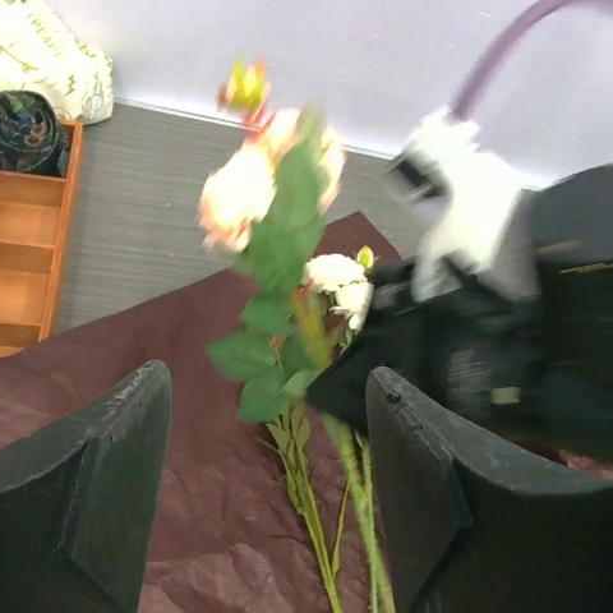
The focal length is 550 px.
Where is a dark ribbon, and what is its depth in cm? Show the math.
Pixel: (26, 130)
Endpoints: (23, 172), (29, 92)
Size in the image = √((29 − 23)² + (172 − 92)²) = 80 px
True size ≈ 8.4 cm
Depth = focal length × true size / size in the image = 550 × 8.4 / 80 = 57.8 cm
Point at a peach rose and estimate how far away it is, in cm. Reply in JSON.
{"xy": [240, 190], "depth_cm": 31.3}
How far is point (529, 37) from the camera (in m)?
0.668
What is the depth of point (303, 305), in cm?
34.9
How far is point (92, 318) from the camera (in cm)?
54.0
